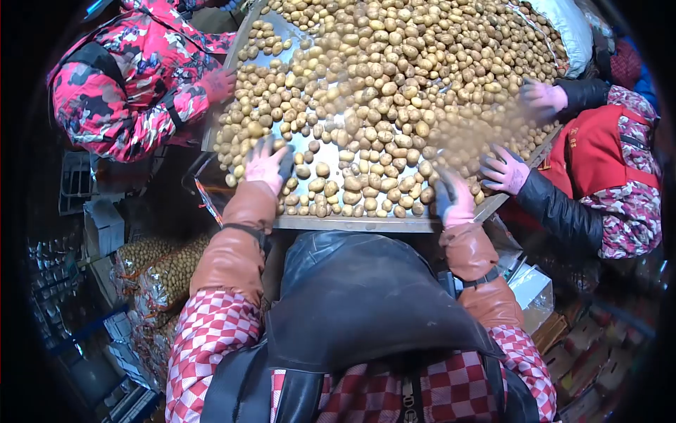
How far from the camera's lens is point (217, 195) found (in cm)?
69.2

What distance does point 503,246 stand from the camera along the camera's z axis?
0.772 meters

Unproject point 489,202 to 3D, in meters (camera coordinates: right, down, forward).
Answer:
(0.362, -0.023, 0.490)

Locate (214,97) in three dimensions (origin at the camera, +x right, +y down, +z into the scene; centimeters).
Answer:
(-36.8, -30.6, 43.2)

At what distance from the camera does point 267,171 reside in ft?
1.553

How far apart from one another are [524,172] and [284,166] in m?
0.613

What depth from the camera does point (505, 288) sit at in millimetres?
316

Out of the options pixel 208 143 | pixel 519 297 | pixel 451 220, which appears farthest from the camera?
pixel 519 297

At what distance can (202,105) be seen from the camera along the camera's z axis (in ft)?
1.300

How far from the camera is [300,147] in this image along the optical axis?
1.761ft

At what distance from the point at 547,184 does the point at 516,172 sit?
98mm

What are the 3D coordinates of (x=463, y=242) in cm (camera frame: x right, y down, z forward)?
(21.2, 5.8, 37.3)

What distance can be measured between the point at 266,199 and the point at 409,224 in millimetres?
328

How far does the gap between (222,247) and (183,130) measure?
50.8 cm

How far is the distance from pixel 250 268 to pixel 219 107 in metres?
0.476

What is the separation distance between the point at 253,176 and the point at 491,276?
0.561 metres

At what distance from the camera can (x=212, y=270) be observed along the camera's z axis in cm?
27.5

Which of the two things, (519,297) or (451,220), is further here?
(519,297)

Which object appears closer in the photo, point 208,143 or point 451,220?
point 451,220

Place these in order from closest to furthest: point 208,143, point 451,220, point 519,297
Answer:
1. point 451,220
2. point 208,143
3. point 519,297

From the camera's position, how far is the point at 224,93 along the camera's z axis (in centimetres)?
44.5

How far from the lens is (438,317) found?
178 millimetres
